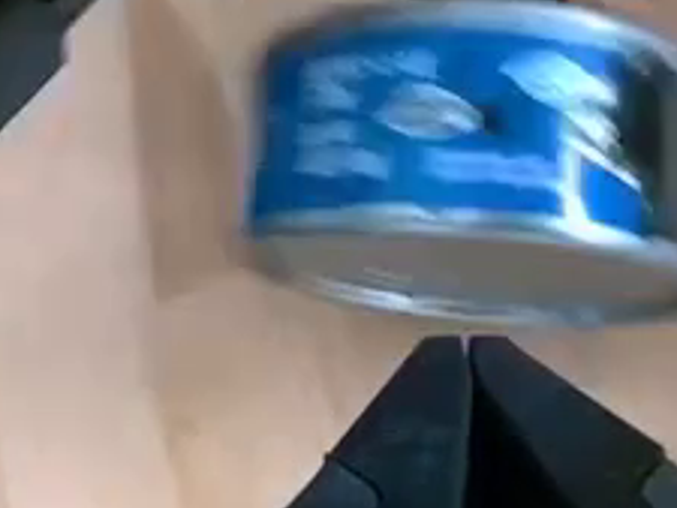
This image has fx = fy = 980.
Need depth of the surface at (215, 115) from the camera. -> about 25.0 cm
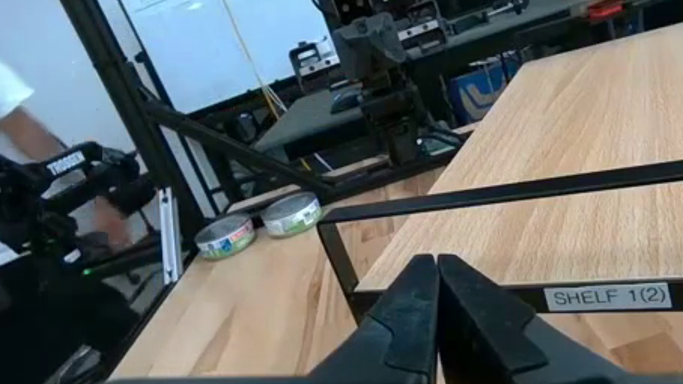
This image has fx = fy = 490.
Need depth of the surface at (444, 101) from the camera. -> about 104.2 cm
